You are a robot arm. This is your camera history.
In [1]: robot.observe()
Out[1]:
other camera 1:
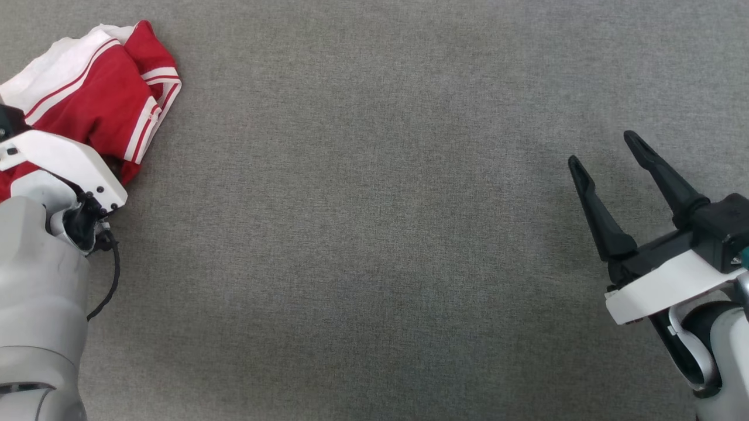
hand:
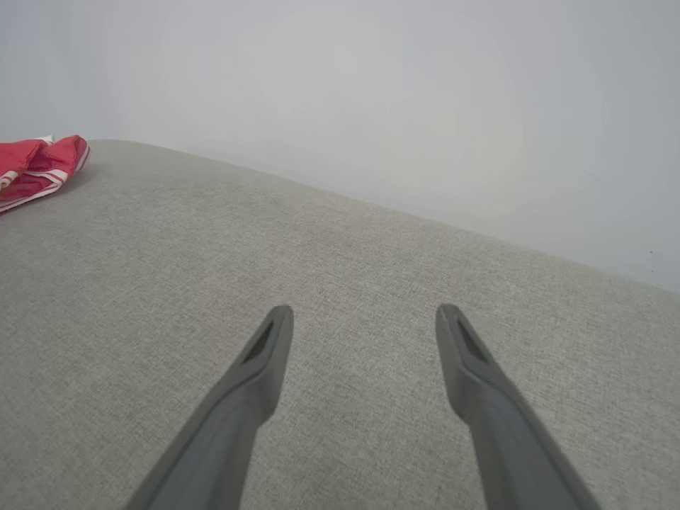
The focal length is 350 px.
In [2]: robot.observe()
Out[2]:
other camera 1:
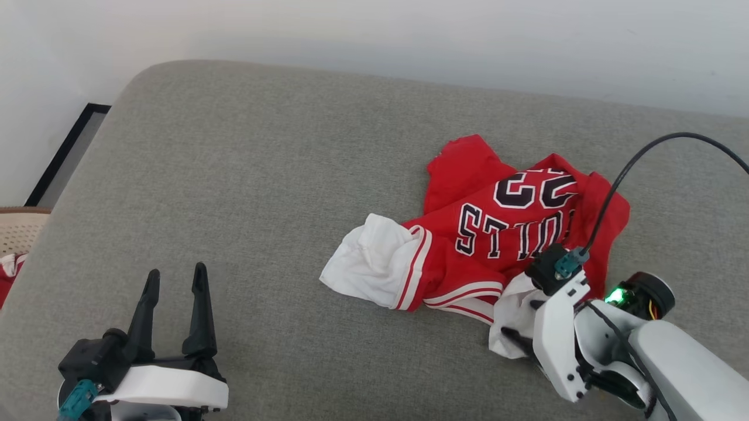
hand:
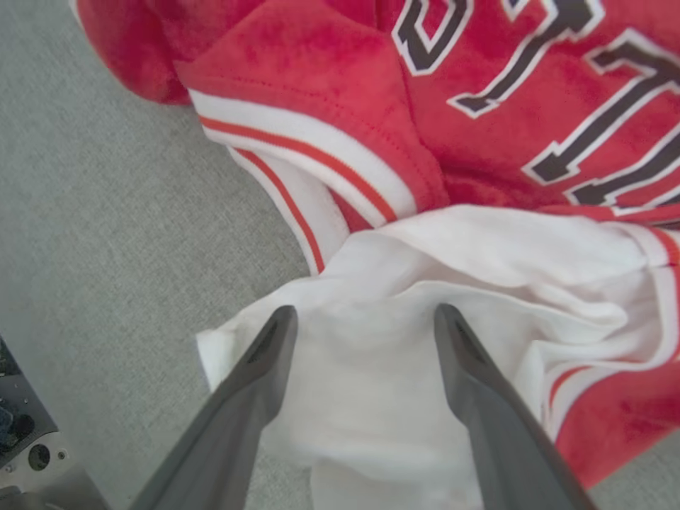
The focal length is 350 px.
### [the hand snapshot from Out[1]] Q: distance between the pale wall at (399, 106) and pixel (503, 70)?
I get 130 millimeters.

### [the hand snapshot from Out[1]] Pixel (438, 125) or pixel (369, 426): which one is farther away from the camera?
Pixel (438, 125) is deeper.

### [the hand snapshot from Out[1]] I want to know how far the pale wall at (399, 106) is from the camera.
It's roughly 473 millimeters from the lens.

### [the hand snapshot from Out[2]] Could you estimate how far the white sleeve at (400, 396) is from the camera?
Its depth is about 112 millimeters.

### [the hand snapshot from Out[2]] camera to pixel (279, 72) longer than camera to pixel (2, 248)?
No

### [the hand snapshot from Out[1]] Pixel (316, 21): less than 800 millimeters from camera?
Yes

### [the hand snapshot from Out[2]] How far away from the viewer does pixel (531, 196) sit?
I'd estimate 114 millimeters.

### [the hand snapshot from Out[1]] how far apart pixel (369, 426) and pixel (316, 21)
About 497 millimeters, straight-line.

